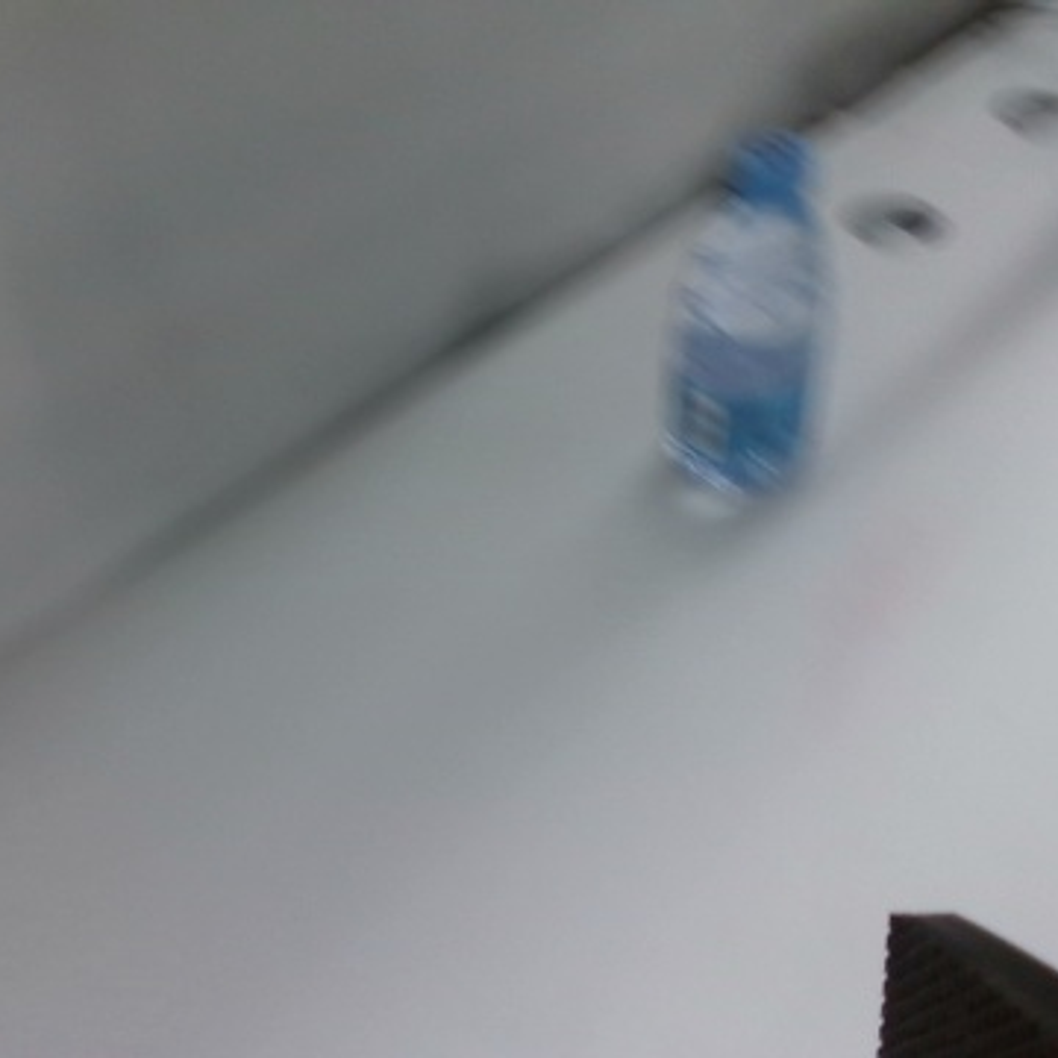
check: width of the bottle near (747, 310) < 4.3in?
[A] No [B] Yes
B
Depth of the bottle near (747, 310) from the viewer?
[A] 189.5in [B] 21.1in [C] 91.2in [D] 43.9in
B
